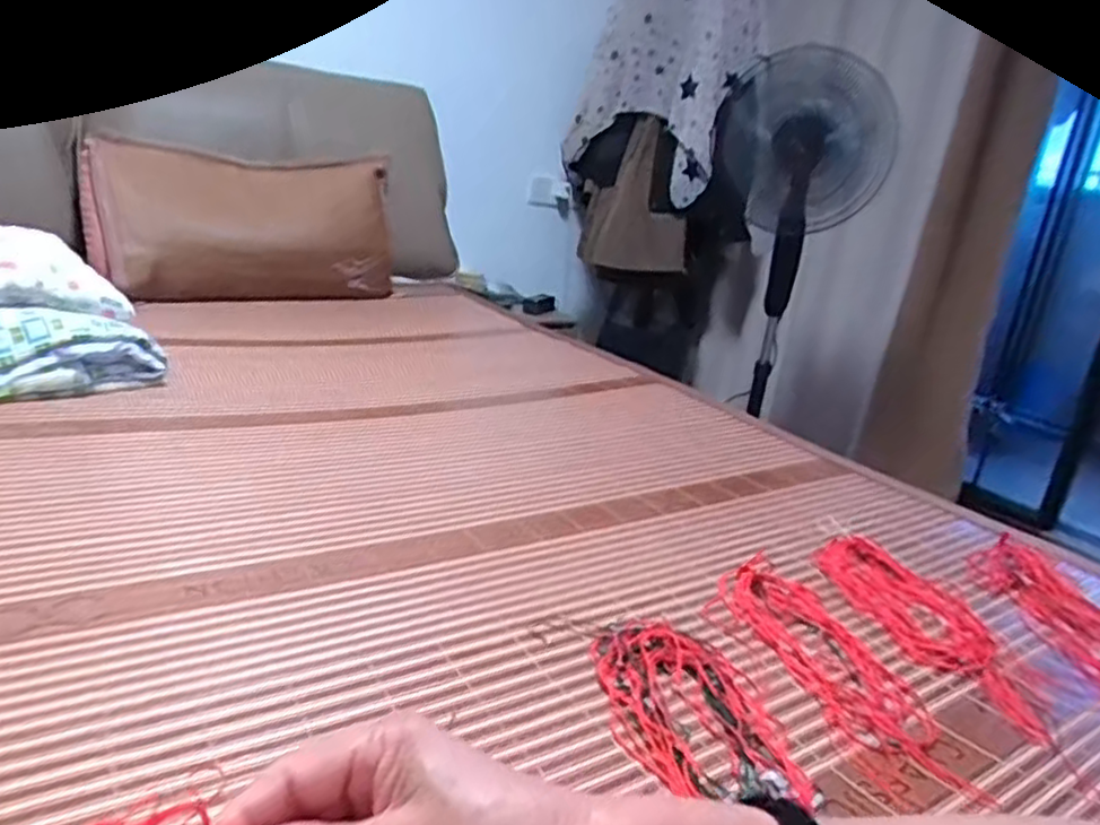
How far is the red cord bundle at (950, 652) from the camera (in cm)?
72.2
